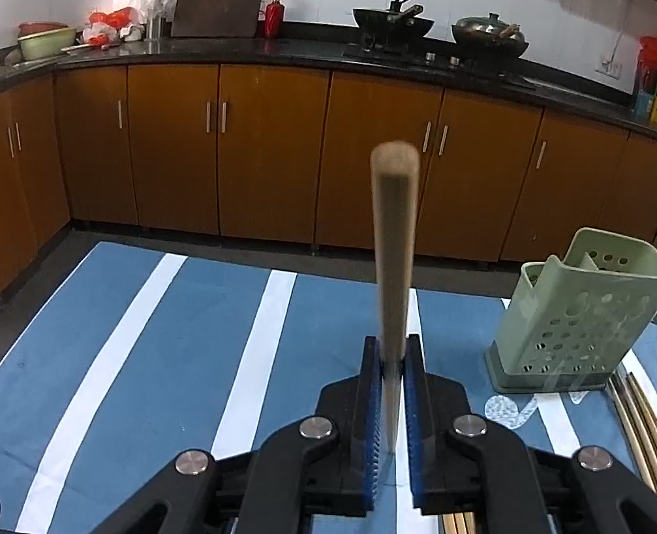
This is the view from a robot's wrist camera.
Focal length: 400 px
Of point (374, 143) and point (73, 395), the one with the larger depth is point (374, 143).
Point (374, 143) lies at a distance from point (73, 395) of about 124 centimetres.
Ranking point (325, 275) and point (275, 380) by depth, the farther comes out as point (325, 275).
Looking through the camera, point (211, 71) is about 121 centimetres away.
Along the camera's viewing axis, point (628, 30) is 137 centimetres out.
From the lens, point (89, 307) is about 36 centimetres away.
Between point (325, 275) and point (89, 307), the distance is 118 centimetres.
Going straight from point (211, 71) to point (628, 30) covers 201 centimetres.
